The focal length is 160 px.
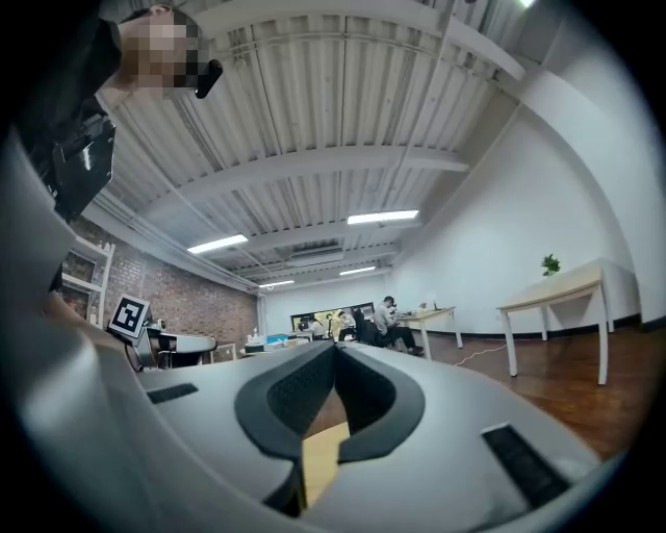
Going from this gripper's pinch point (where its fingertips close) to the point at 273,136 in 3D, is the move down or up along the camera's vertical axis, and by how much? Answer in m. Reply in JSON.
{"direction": "up", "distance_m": 1.480}

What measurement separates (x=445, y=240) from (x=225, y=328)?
586.5 centimetres

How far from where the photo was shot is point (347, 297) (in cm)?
514.7

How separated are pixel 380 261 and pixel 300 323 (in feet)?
11.02

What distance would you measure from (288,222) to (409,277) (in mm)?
3692

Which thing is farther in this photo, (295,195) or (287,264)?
(287,264)

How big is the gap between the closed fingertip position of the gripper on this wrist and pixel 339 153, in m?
2.05

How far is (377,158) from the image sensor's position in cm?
164.4

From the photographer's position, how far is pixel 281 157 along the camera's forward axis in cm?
162.6

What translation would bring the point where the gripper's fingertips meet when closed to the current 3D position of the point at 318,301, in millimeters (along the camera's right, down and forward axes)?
(-516, 1211, 5049)

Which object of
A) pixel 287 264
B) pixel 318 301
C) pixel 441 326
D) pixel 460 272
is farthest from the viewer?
pixel 318 301

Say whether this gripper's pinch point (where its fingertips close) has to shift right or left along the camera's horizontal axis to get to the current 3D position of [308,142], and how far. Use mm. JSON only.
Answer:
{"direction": "left", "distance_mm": 303}

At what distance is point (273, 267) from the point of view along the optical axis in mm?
4511

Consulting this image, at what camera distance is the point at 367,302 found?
506.9cm

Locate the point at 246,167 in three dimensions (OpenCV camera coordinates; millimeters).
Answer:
(-1081, -1181, 1596)

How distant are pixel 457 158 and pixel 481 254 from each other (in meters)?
1.54

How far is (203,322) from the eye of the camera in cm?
297.4

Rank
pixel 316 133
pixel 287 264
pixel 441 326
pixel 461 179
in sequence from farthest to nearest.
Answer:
1. pixel 287 264
2. pixel 441 326
3. pixel 461 179
4. pixel 316 133

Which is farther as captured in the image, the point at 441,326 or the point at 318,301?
the point at 318,301

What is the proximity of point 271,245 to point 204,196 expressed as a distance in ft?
5.46

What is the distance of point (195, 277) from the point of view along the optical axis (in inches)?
118.54

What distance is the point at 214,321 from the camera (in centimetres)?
338.9

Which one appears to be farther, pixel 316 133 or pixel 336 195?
pixel 336 195

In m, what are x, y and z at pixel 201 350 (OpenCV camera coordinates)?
(-0.221, 0.144, 0.195)

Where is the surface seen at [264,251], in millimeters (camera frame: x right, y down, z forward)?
(-1842, -323, 3945)

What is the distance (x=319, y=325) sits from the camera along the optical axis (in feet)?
13.44

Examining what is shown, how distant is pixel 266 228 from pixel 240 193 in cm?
104.7
